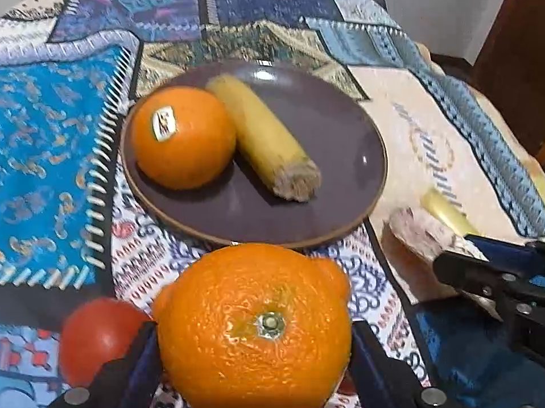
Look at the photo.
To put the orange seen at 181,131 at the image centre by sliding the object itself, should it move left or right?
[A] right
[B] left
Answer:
A
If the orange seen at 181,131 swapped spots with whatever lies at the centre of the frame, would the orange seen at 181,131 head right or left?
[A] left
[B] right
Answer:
B
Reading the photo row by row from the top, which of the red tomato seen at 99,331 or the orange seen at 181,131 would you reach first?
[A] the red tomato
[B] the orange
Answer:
B
